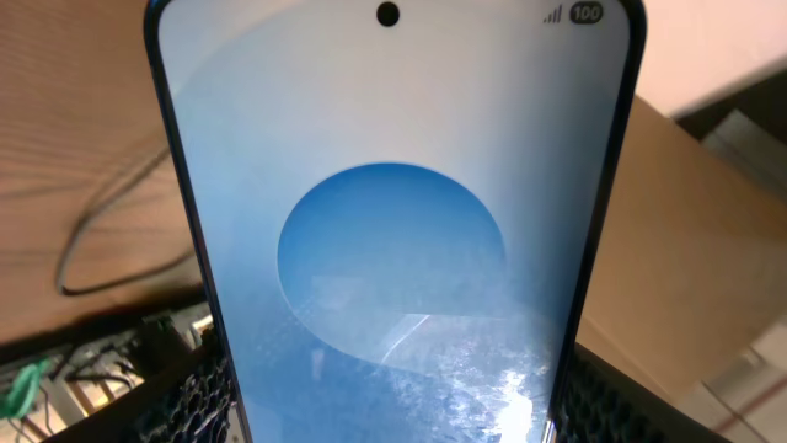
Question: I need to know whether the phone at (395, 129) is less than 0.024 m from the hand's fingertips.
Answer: No

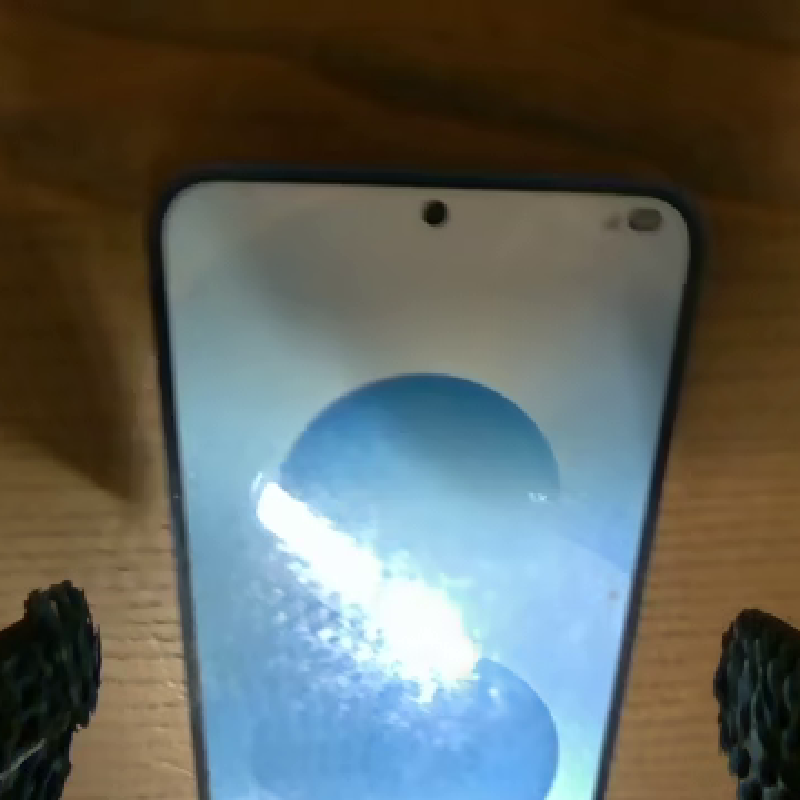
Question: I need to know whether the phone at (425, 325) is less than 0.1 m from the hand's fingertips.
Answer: Yes

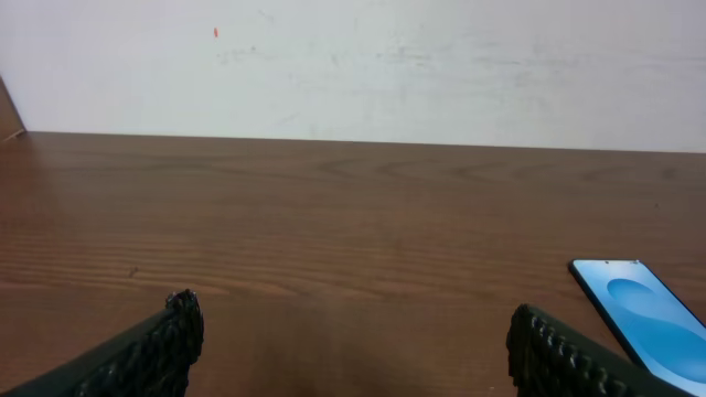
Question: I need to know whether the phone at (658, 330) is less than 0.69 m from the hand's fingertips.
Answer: Yes

